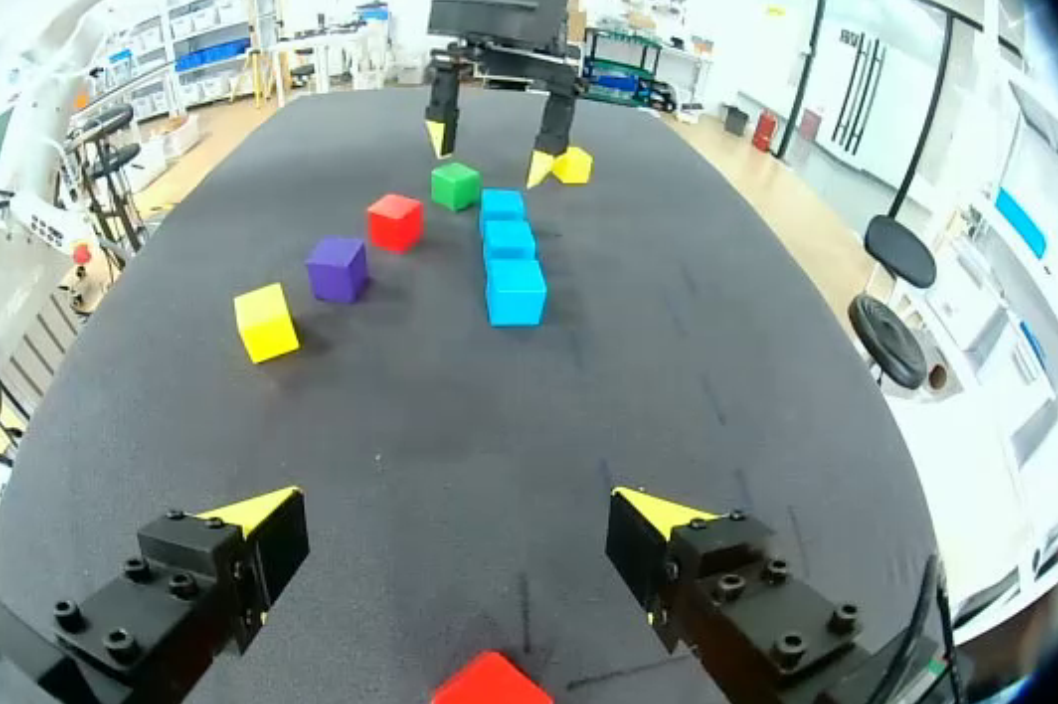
Would denying that the yellow cube near <263, 313> is to the left of the green cube near <456, 183> be a mistake?
=> Yes
To widen the gap between the green cube near <456, 183> and the yellow cube near <263, 313> by moving only the green cube near <456, 183>, should it be shoved left or right in the image?
=> Right
If y coordinates were measured upward from the bottom edge of the photo, which of the yellow cube near <263, 313> or the green cube near <456, 183> would have the smaller y?
=> The yellow cube
